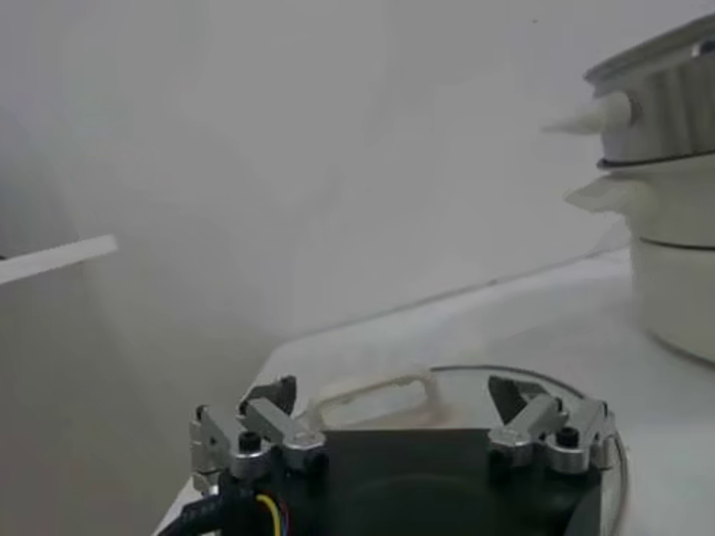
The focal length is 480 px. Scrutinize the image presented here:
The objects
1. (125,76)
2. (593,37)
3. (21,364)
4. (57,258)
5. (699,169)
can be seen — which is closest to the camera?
(699,169)

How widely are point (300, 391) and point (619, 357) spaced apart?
0.308m

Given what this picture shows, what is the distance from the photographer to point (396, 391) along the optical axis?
43.7 cm

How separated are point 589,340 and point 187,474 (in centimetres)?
65.6

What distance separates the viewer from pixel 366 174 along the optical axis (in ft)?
2.174

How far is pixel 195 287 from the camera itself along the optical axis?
0.711m

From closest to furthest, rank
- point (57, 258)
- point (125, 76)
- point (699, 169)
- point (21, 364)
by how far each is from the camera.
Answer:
1. point (699, 169)
2. point (57, 258)
3. point (125, 76)
4. point (21, 364)

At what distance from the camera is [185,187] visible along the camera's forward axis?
684mm

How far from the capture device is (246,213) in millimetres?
685

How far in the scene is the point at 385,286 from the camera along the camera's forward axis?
0.690 metres

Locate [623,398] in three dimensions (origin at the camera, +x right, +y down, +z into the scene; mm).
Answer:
(183, 89, 321)

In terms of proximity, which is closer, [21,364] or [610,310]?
[610,310]

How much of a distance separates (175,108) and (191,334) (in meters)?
0.325

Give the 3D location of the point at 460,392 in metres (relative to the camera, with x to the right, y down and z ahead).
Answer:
(0.087, 0.105, 0.401)

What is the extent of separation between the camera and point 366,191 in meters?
0.667

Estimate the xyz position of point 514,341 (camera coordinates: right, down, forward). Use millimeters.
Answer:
(154, 72, 464)

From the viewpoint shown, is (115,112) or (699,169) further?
(115,112)

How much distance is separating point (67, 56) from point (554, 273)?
723 mm

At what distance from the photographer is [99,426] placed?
0.768 m

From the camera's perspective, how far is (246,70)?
0.647 meters

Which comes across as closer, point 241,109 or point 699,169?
point 699,169

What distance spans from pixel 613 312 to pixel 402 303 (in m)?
0.300

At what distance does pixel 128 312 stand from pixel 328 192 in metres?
0.354
